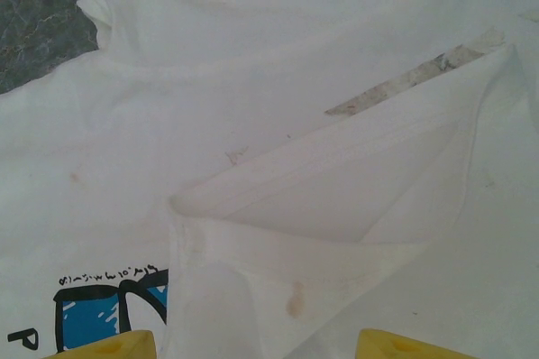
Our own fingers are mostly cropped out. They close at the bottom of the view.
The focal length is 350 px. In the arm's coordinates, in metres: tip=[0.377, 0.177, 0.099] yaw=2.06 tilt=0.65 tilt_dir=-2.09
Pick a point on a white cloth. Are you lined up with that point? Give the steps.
White cloth: pixel (193, 87)
Going straight down, the gripper lands at: (318, 300)
Error right in the picture ≈ -0.068 m
Error up in the picture ≈ 0.114 m
Picture right, in the arm's axes = (cos(yaw), sin(yaw)) = (cos(2.06), sin(2.06)) = (-0.470, 0.883)
Picture up, in the arm's axes = (-sin(yaw), cos(yaw)) = (-0.883, -0.470)
Move = error right * picture right + error up * picture up = -0.068 * (-0.470, 0.883) + 0.114 * (-0.883, -0.470) = (-0.069, -0.114) m
Goal = tip + move = (0.377, 0.177) + (-0.069, -0.114) = (0.308, 0.063) m
Length of the move = sqrt((-0.069)^2 + (-0.114)^2) = 0.133 m
Lined up (within 0.02 m)? 0.133 >= 0.02, so no
